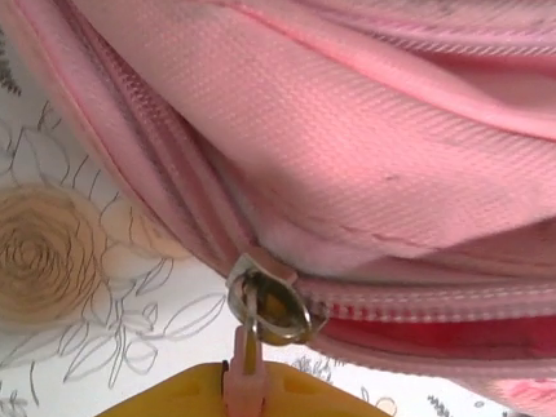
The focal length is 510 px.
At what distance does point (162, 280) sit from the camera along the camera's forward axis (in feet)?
0.470

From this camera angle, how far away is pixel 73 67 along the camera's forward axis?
0.308 ft

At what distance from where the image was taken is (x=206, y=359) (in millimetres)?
146

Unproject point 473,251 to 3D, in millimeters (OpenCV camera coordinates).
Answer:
(31, 7, 83)

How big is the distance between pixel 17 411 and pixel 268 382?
9.0 cm

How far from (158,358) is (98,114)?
3.06 inches

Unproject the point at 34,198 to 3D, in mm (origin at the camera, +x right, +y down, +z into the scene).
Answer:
(-68, -3, 134)

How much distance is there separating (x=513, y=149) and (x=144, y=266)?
3.92 inches

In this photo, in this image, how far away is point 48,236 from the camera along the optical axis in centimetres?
13.5

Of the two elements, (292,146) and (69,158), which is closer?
(292,146)

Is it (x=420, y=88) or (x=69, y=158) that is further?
(x=69, y=158)

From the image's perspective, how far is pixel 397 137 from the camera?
0.084 meters

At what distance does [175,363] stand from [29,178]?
0.219 feet

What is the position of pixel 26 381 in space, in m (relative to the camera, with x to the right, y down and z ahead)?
(-0.069, 0.048, 0.132)

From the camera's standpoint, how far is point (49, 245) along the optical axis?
13.5 cm

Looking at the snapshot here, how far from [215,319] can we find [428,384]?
0.073 m

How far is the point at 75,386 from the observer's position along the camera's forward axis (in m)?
0.136

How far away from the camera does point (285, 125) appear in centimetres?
8.1

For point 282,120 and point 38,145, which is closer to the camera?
point 282,120

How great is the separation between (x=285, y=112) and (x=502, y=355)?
0.171 feet

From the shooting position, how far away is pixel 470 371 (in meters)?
0.086
